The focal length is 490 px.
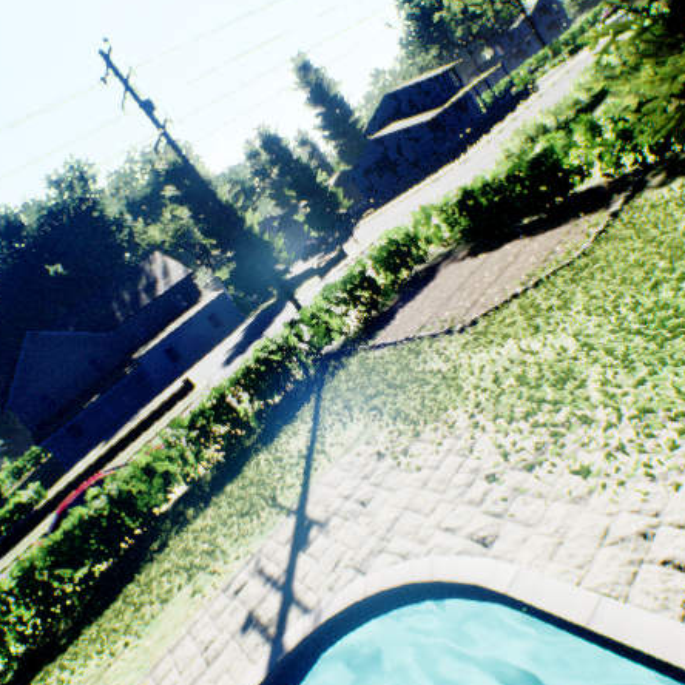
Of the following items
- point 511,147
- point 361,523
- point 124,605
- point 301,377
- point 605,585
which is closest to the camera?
point 605,585

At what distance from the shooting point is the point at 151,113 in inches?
602

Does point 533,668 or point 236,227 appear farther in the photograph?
point 236,227

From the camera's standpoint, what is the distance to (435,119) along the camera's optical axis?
181 feet

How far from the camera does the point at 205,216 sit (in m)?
42.0

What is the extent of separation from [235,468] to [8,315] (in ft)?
177

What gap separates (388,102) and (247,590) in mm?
63493

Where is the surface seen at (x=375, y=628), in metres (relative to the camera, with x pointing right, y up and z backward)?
(0.39, -3.56, -6.34)

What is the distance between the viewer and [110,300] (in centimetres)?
4873

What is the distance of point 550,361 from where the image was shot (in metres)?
7.85

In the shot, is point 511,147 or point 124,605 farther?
point 511,147

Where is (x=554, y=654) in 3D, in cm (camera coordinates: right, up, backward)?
(215, -318, -533)

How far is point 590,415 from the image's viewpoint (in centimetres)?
636

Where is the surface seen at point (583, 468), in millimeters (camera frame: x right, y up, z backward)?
(2602, -1356, -5615)

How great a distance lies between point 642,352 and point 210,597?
7.56 m

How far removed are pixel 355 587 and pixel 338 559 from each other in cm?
78

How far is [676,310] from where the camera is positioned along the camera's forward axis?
7.01 metres

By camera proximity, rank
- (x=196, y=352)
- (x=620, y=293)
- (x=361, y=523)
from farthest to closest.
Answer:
(x=196, y=352)
(x=620, y=293)
(x=361, y=523)

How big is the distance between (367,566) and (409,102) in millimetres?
62974

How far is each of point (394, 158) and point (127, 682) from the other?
54.1m

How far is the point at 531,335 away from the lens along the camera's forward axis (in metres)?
8.95

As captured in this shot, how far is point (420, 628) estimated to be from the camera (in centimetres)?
627

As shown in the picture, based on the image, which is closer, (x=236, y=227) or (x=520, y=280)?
(x=520, y=280)
